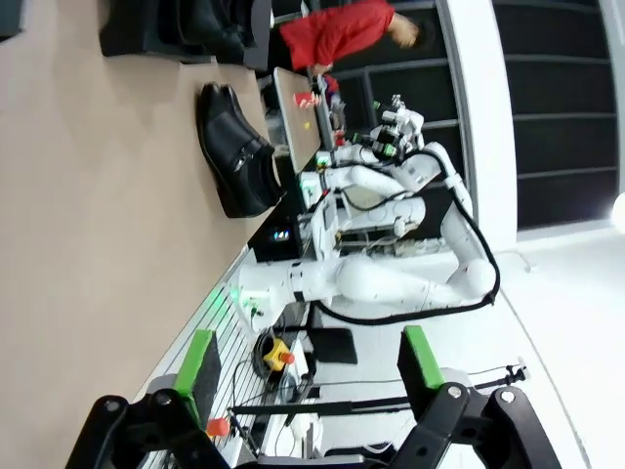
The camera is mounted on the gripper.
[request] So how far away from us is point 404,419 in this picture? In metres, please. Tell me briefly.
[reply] Close to 2.4 meters.
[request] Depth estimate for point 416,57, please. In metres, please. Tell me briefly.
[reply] About 4.0 meters from the camera.
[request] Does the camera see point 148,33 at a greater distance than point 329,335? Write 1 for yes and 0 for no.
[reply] 0
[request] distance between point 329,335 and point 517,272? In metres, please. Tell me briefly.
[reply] ~2.8 meters
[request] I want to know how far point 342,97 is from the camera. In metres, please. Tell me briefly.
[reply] Its depth is about 4.4 meters.
